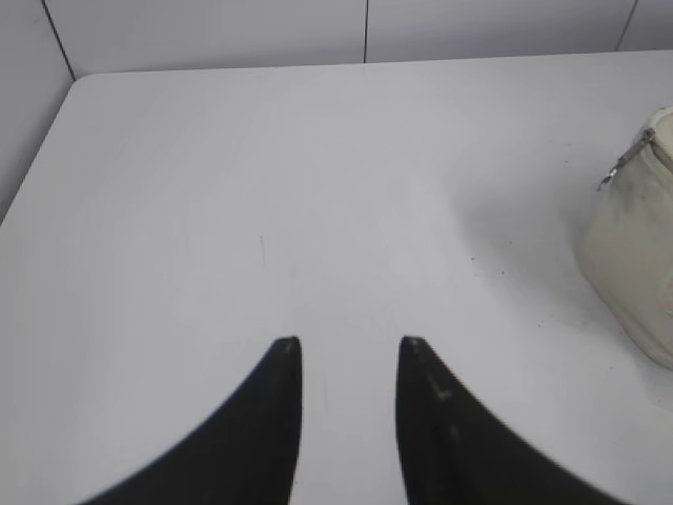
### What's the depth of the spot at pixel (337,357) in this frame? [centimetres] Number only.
39.3

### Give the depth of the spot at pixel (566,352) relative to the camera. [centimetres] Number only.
39.8

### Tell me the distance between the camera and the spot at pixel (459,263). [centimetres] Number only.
45.8

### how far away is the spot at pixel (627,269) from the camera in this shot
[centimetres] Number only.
39.0

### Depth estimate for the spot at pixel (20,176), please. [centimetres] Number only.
56.0

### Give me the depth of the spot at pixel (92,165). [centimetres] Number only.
54.9

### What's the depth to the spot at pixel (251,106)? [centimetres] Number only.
62.7

